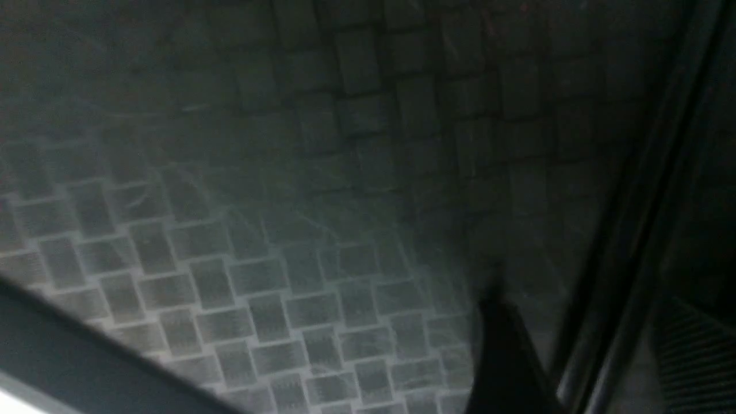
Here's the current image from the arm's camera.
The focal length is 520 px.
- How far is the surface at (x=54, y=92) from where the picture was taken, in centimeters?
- 9.7 cm
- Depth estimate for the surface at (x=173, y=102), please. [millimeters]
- 98 mm
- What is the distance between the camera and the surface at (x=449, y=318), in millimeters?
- 114 mm
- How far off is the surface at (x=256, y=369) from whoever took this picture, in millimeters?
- 117 mm
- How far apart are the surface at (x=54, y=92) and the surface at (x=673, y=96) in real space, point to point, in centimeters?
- 11.7 cm
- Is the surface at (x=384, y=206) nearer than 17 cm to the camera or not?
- Yes
